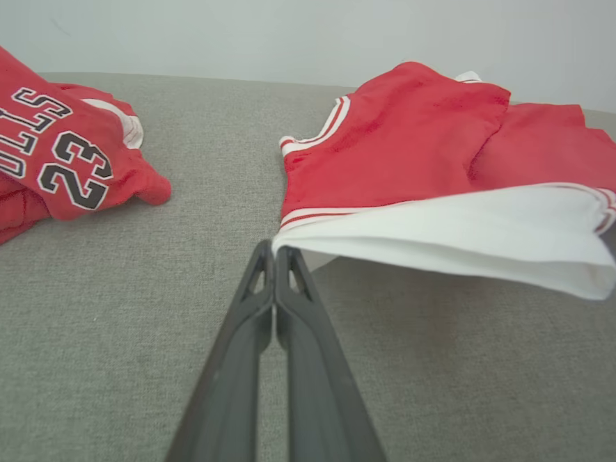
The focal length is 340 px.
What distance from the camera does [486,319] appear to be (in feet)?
0.663

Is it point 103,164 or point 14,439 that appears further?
point 103,164

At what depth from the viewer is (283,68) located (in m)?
0.575

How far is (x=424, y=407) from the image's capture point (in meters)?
0.167

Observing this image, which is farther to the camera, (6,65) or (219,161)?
(219,161)

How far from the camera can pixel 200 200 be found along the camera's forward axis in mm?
215

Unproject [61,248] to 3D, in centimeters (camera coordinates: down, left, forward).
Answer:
(1.0, 13.6, 17.4)

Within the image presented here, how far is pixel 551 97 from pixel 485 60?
0.655 feet

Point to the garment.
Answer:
(403,141)

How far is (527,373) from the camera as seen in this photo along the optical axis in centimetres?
18.9

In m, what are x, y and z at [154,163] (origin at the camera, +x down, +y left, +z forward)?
(-0.049, 0.111, 0.235)

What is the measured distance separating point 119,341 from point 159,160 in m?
0.136

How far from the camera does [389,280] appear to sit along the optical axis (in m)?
0.203

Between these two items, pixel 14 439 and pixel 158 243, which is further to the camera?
pixel 158 243

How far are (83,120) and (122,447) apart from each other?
15.7cm

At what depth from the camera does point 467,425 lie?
0.166 m

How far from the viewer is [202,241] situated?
19.4 cm

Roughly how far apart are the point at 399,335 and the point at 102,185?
175 mm
